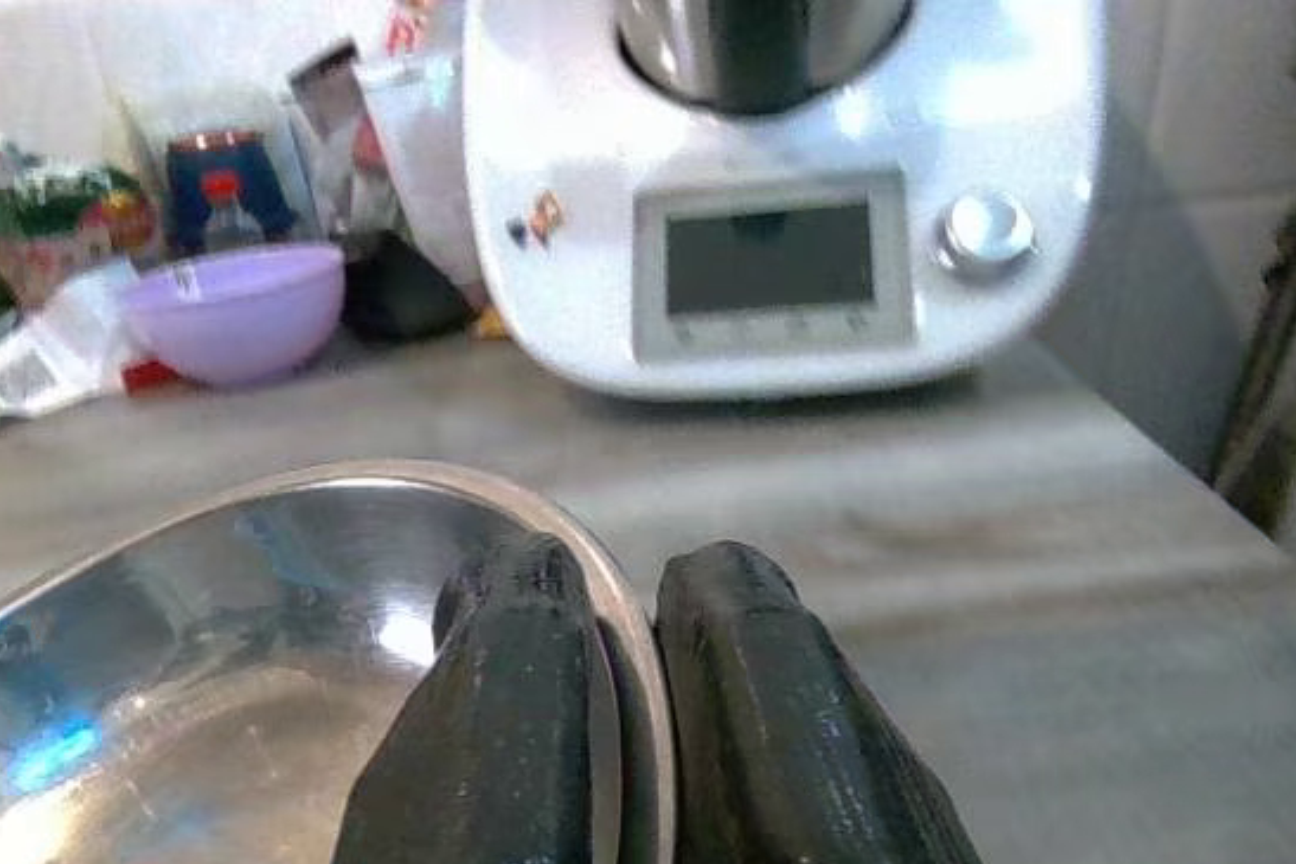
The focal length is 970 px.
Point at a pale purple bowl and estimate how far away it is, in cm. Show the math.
Position in the image: (259, 294)
Endpoints: (131, 331), (340, 303)
Size in the image = √((340 − 131)² + (331 − 303)²) = 211 px
Real size ≈ 12.2 cm
Distance from the camera = focal length × real size / size in the image = 970 × 12.2 / 211 = 56.1 cm
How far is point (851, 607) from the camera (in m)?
0.290
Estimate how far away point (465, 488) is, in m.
0.149
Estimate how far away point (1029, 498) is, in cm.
33.7
